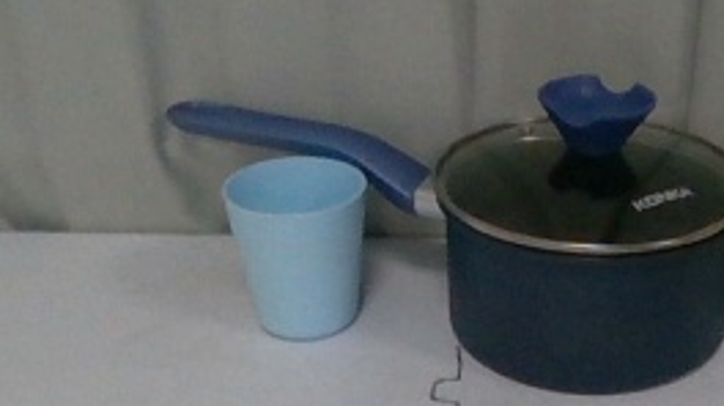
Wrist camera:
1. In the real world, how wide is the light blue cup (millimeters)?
62 millimetres
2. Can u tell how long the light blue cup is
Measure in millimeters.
102 millimetres
